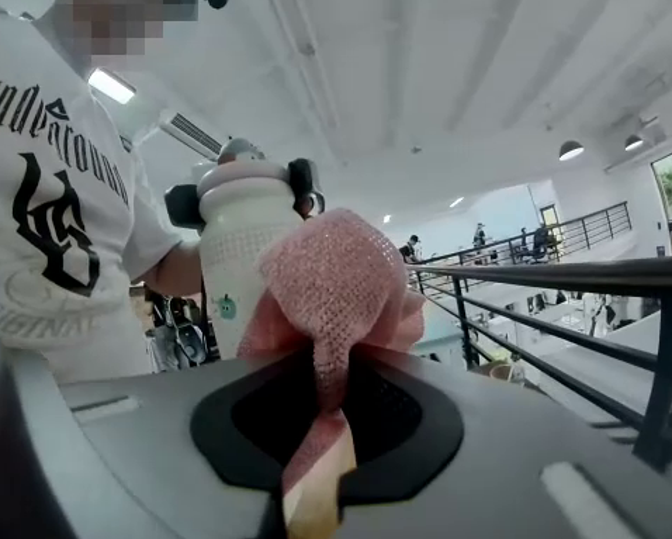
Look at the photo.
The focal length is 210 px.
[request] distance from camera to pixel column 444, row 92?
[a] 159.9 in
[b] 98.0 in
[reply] b
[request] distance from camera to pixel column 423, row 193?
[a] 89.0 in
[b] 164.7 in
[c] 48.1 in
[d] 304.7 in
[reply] b
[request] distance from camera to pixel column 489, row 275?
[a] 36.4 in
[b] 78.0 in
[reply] a
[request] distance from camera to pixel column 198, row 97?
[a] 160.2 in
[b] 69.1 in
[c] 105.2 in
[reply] b
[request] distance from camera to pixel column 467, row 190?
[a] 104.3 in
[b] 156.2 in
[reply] b
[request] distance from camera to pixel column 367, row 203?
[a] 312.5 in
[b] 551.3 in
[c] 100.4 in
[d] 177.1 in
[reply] d
